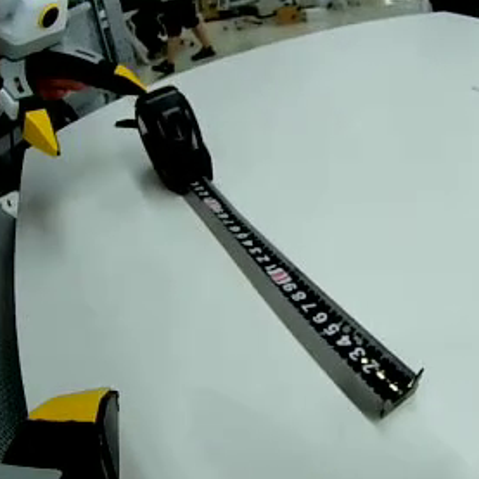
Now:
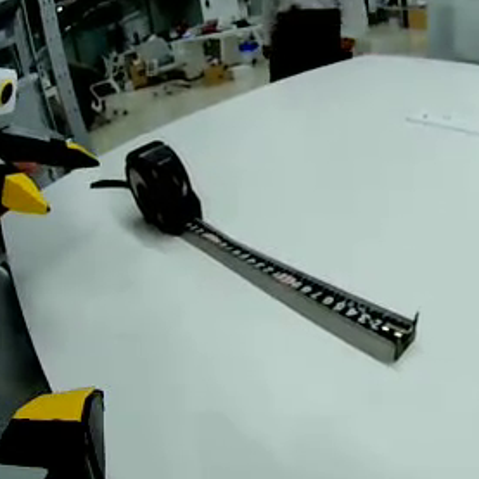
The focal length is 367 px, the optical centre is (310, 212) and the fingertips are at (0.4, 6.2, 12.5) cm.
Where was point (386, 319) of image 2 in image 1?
[383, 362]
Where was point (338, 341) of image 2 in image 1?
[322, 372]
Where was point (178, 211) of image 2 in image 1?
[184, 169]
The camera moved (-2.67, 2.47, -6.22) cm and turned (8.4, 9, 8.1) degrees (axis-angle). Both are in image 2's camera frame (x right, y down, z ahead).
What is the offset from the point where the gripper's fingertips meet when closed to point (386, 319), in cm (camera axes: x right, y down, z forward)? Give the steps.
Match in image 1: (383, 362)
Lens distortion: noticeable, but triangulation still works here
Corrected for the turn = (383, 362) rotated by (-8.4, -9, -8.1) degrees = (353, 416)
Parallax in y = 416 - 319 = 97 px
Pixels from centre = 416 - 212 = 204 px
Depth = (focal length · move down - pixels from centre · move ahead) / parallax = (367 · 2.47 - 204 · (-6.22)) / 97 = (906.49 - (-1268.88)) / 97 = 2175.37 / 97 = 22.4 cm
Right of the camera ≈ 4.8 cm
Down from the camera ≈ 6.9 cm
Offset = (right, down, depth) - fingertips = (4.8, 6.9, 22.4) - (0.4, 6.2, 12.5) = (4.4, 0.7, 9.9) cm
Between the fingers? no
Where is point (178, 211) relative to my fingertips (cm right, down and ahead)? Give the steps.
Match in image 1: (184, 169)
Lens distortion: small
Corrected for the turn = (184, 169) rotated by (-8.4, -9, -8.1) degrees = (115, 245)
Parallax in x = 115 - 178 = -63 px
Pixels from centre = 115 - 310 = -195 px
Depth = (focal length · move right - pixels from centre · move ahead) / parallax = (367 · (-2.67) - (-195) · (-6.22)) / (-63) = (-979.89 - 1212.9) / (-63) = -2192.79 / (-63) = 34.8 cm
Right of the camera ≈ -13.1 cm
Down from the camera ≈ 0.0 cm
Offset = (right, down, depth) - fingertips = (-13.1, 0.0, 34.8) - (0.4, 6.2, 12.5) = (-13.5, -6.2, 22.3) cm
Between the fingers? no
